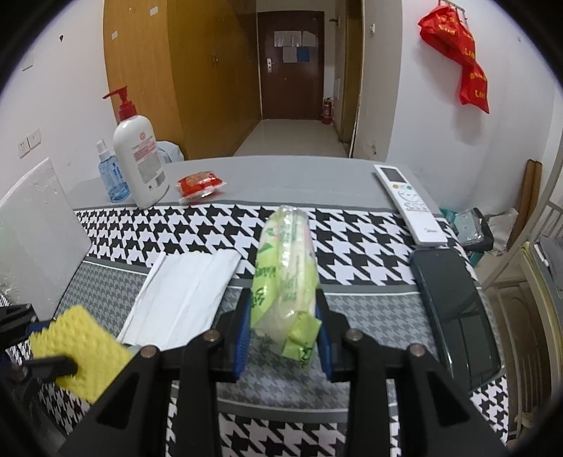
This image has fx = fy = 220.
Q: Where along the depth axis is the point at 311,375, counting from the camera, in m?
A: 0.139m
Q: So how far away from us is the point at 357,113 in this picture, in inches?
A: 62.0in
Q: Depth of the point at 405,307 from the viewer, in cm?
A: 17.2cm
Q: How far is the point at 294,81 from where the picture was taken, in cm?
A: 282.0cm
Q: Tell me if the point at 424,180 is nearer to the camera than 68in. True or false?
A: true
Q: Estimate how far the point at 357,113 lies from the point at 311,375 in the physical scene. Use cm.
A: 198.6cm
